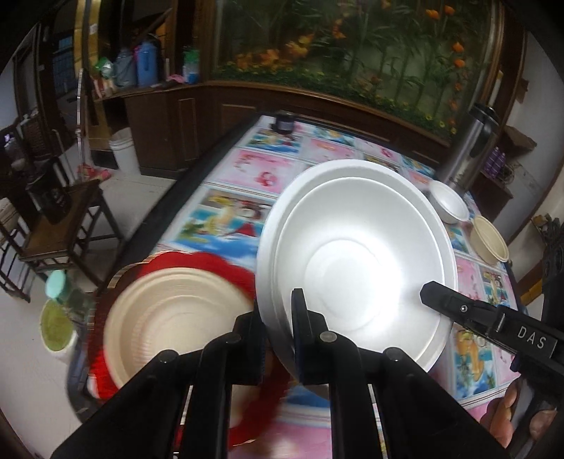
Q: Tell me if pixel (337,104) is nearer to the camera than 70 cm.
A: no
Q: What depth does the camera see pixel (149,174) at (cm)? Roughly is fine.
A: 146
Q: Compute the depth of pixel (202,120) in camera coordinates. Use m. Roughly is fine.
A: 1.24
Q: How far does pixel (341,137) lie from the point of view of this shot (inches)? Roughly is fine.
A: 22
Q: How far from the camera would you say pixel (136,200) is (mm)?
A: 1305
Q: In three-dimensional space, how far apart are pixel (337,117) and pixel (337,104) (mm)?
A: 83
